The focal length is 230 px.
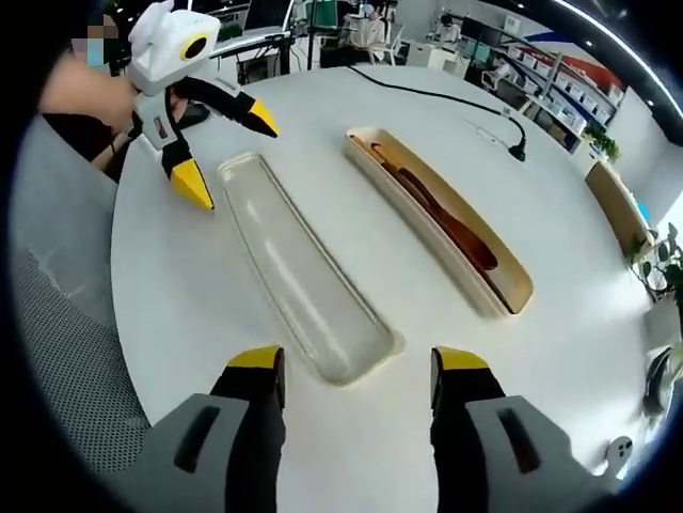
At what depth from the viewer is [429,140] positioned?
0.284m

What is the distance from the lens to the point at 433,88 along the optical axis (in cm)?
48.2

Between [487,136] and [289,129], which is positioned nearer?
[289,129]

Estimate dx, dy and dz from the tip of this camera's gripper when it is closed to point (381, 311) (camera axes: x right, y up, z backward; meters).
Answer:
(0.008, 0.013, -0.022)

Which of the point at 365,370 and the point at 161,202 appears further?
the point at 161,202

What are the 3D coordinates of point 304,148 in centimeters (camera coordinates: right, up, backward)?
(-5.7, 11.9, -24.1)

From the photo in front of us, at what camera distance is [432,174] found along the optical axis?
20.2 centimetres

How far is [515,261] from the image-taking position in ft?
0.502

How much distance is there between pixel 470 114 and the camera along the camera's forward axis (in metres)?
0.395

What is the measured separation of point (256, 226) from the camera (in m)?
0.177

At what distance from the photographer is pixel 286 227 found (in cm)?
17.9

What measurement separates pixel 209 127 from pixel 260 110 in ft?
0.520

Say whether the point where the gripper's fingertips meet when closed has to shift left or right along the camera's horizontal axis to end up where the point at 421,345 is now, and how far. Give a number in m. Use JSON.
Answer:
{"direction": "right", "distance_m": 0.034}

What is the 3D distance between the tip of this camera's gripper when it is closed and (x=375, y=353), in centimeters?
1.3

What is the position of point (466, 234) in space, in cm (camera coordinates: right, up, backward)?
(10.1, 1.3, -18.2)

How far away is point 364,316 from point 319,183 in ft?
0.432

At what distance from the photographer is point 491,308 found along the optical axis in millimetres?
138

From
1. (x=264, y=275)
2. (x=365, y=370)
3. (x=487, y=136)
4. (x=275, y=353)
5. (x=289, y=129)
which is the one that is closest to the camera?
(x=275, y=353)

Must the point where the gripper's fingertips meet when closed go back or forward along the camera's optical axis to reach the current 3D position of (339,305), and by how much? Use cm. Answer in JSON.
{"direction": "forward", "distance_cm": 2.1}

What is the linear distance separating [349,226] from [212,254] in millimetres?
116

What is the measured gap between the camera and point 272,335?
0.436 ft

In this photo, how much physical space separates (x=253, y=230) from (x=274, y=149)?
0.397 ft

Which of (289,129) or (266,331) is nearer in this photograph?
(266,331)

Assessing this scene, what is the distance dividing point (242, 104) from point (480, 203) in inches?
11.02

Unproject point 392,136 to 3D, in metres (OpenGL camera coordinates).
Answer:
(0.044, 0.127, -0.228)

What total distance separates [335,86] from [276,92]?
0.407ft

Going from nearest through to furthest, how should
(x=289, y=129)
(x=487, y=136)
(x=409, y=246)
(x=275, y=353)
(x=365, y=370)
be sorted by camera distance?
(x=275, y=353)
(x=365, y=370)
(x=409, y=246)
(x=289, y=129)
(x=487, y=136)
